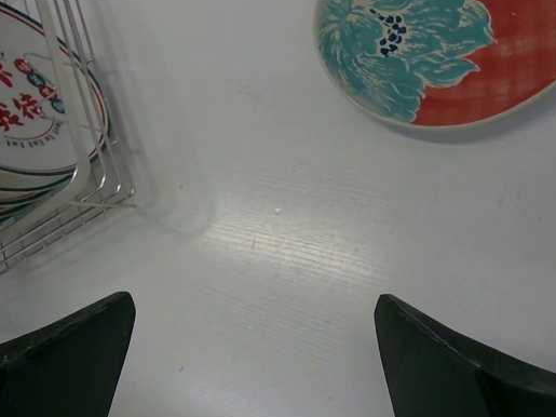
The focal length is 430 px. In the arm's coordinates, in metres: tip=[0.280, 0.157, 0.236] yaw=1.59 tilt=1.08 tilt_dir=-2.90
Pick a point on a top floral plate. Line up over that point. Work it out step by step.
Top floral plate: pixel (439, 59)
Where the gripper would land: (366, 311)
Gap right in the image ≈ 0.070 m
Gap up in the image ≈ 0.192 m
Image right, in the arm's axes = (cos(yaw), sin(yaw)) = (cos(1.59), sin(1.59)) = (-0.019, 1.000)
Image up, in the arm's axes = (-sin(yaw), cos(yaw)) = (-1.000, -0.019)
Move = gap right × image right + gap up × image up = 0.070 × (-0.019, 1.000) + 0.192 × (-1.000, -0.019) = (-0.193, 0.066) m
Target = tip + move = (0.280, 0.157) + (-0.193, 0.066) = (0.087, 0.223) m
Length of the move = √((-0.193)² + 0.066²) = 0.204 m
Already lined up (within 0.02 m)? 0.204 ≥ 0.02, so no
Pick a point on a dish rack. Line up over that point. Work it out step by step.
Dish rack: pixel (99, 187)
Where the gripper would land: (366, 311)
Gap right in the image ≈ -0.274 m
Gap up in the image ≈ 0.131 m
Image right, in the arm's axes = (cos(yaw), sin(yaw)) = (cos(1.59), sin(1.59)) = (-0.019, 1.000)
Image up, in the arm's axes = (-sin(yaw), cos(yaw)) = (-1.000, -0.019)
Move = gap right × image right + gap up × image up = -0.274 × (-0.019, 1.000) + 0.131 × (-1.000, -0.019) = (-0.126, -0.276) m
Target = tip + move = (0.280, 0.157) + (-0.126, -0.276) = (0.154, -0.119) m
Length of the move = √((-0.126)² + (-0.276)²) = 0.303 m
Already lined up (within 0.02 m)? 0.303 ≥ 0.02, so no
